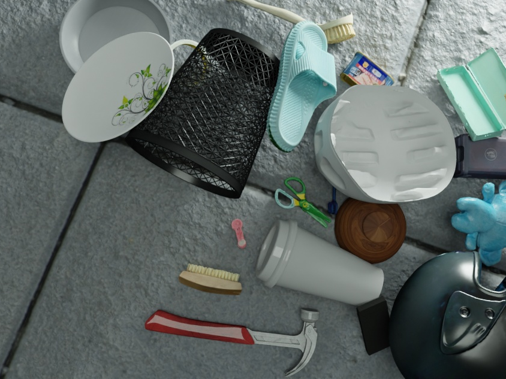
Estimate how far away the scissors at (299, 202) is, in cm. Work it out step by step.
Edges: (274, 193), (331, 219)
Physical span across the view ≈ 12.3 cm
Span in pixels = √((331 − 274)² + (219 − 193)²) = 63 px
Focal length ≈ 550 px
Depth = focal length × physical span / span in pixels = 550 × 12.3 / 63 = 107.4 cm
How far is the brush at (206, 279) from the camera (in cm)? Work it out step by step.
Edges: (179, 274), (242, 287)
Physical span across the view ≈ 11.9 cm
Span in pixels = √((242 − 179)² + (287 − 274)²) = 64 px
Depth = focal length × physical span / span in pixels = 550 × 11.9 / 64 = 102.3 cm
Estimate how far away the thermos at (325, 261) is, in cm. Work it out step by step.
Edges: (260, 250), (384, 276)
Physical span across the view ≈ 23.7 cm
Span in pixels = √((384 − 260)² + (276 − 250)²) = 127 px
Depth = focal length × physical span / span in pixels = 550 × 23.7 / 127 = 102.6 cm
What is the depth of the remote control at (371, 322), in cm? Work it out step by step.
Edges: (370, 301), (381, 350)
Physical span across the view ≈ 9.5 cm
Span in pixels = √((381 − 370)² + (350 − 301)²) = 50 px
Depth = focal length × physical span / span in pixels = 550 × 9.5 / 50 = 104.5 cm
